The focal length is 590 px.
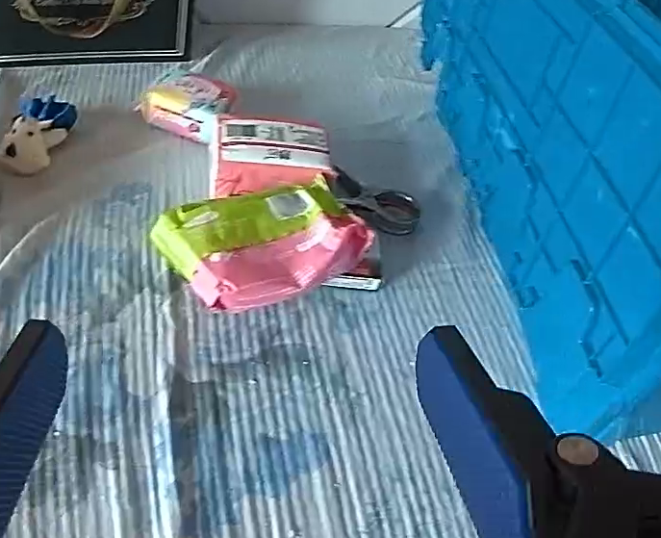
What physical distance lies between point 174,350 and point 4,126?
1.083 feet

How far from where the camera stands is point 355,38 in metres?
0.84

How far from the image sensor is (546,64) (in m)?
0.39

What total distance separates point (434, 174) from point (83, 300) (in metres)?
0.40

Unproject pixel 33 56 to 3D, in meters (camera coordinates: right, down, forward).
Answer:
(-0.359, -0.253, 0.619)

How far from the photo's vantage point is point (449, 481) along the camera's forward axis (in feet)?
1.35

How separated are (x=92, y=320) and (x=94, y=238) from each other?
3.46 inches

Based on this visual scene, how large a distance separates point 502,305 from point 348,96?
1.124 feet

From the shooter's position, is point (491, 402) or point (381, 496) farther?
point (381, 496)

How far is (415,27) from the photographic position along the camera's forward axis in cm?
91.8

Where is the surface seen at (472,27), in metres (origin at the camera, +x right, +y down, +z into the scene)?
(0.141, -0.221, 0.516)

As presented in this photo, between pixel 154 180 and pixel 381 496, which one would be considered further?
pixel 154 180

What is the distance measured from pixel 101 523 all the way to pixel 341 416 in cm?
18.6

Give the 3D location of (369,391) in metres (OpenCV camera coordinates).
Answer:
(0.032, 0.094, 0.450)

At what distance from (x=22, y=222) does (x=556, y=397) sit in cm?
45.9

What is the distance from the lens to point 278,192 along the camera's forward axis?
50.7cm

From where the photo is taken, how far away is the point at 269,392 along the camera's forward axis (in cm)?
43.0

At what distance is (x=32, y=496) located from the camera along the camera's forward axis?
1.080 ft

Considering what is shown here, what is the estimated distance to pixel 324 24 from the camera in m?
0.85

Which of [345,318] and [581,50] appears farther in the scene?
[345,318]

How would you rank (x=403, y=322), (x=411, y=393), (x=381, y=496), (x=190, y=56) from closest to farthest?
(x=381, y=496), (x=411, y=393), (x=403, y=322), (x=190, y=56)

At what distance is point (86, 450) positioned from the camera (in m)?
0.36

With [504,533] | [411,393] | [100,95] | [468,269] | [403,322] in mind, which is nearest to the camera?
[504,533]
